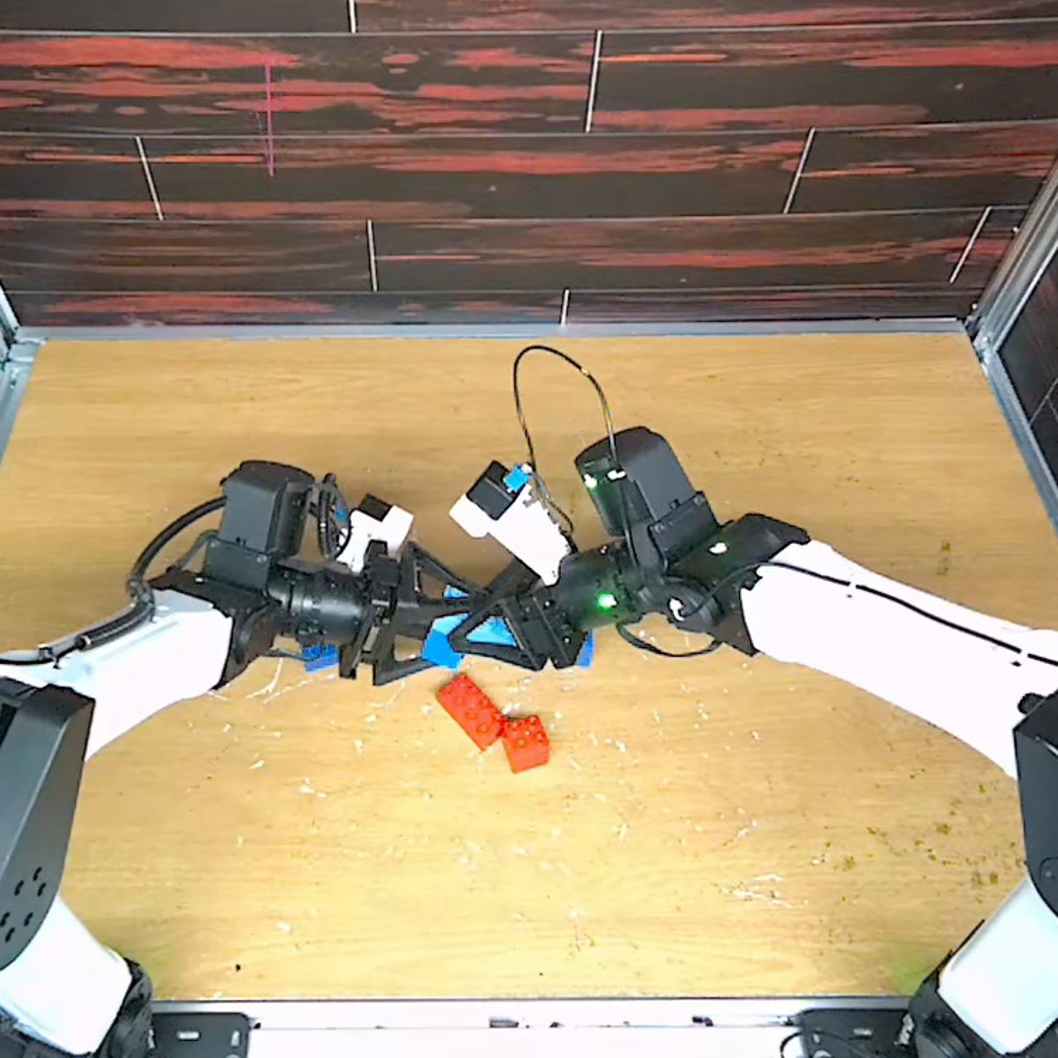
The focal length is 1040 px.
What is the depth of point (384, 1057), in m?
0.768
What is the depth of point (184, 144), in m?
1.047
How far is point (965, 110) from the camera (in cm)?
101.4
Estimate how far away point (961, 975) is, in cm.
63.3
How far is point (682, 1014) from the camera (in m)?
0.787
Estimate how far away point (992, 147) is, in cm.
106.3
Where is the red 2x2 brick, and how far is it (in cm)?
(527, 743), 87.3 cm
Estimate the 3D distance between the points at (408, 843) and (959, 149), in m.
0.861
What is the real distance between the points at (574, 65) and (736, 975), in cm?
78.9
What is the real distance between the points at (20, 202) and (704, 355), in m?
0.779
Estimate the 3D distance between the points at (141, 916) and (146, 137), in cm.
71.7
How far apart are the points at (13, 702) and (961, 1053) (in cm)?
61.4
